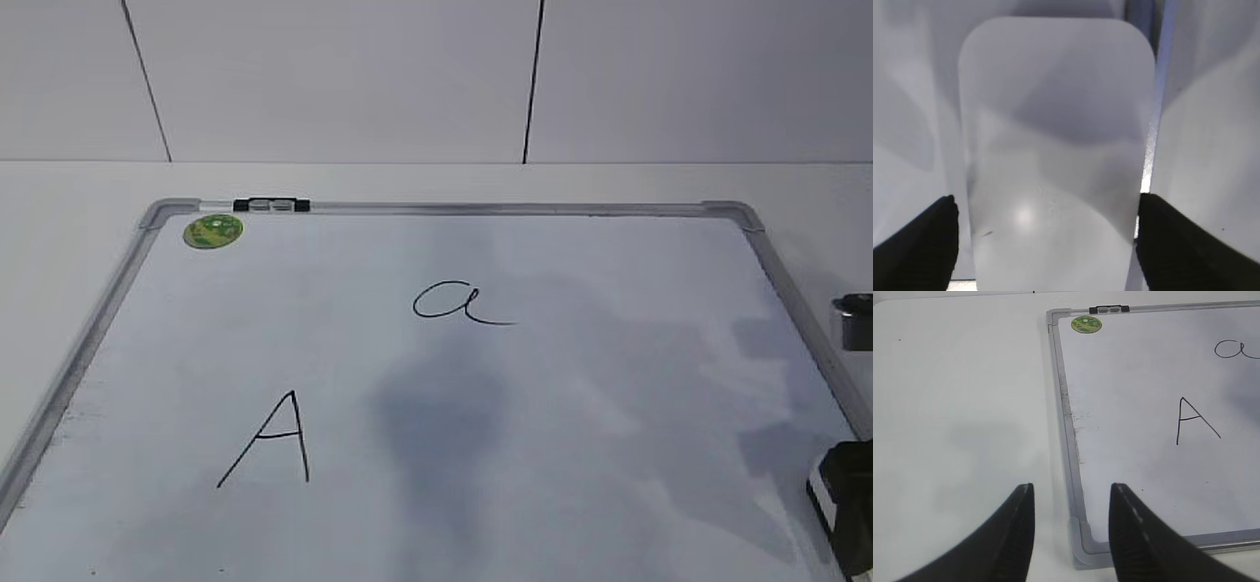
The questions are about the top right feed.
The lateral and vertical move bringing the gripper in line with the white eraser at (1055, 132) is 0.3 centimetres to the right and 3.3 centimetres up.
